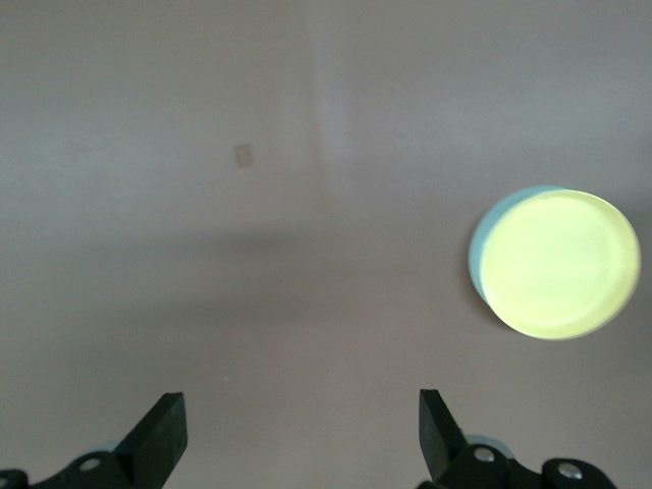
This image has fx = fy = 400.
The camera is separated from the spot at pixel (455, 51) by 0.474 m.
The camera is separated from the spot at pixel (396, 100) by 0.489 m.
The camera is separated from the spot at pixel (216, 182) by 0.523 m.
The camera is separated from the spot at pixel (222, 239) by 0.536 m.
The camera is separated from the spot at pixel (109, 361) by 0.581 m.
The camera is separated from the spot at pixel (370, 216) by 0.516 m.
